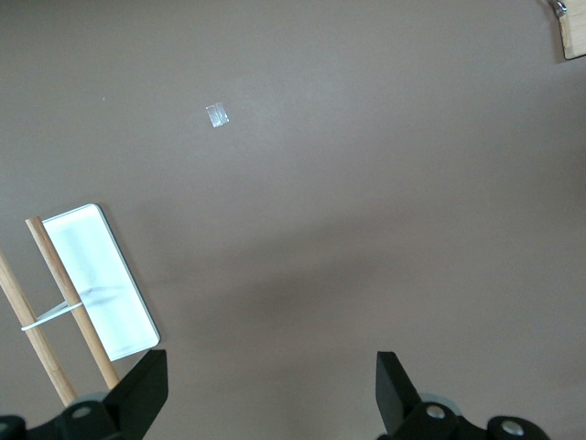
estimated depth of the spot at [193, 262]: 22 in
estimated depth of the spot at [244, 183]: 21 in
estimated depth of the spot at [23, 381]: 22 in
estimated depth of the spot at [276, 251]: 22 in
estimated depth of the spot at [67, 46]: 19 in
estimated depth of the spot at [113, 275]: 21 in
